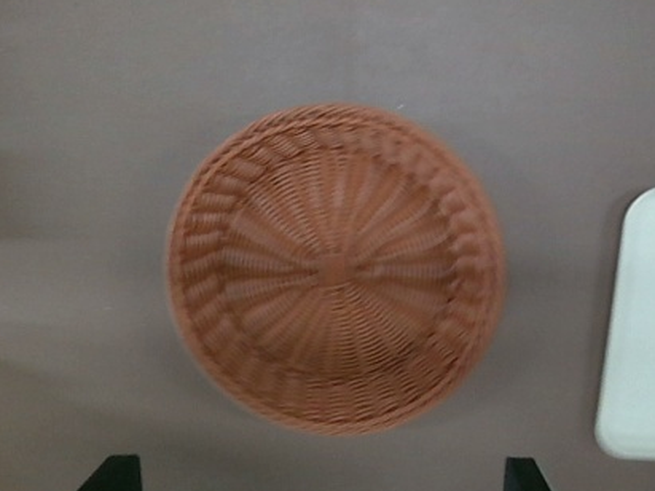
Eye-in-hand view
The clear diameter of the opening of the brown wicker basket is 27.4 centimetres.
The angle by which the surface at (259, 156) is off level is 56°.
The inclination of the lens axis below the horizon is 79°.
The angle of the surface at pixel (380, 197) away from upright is 89°.
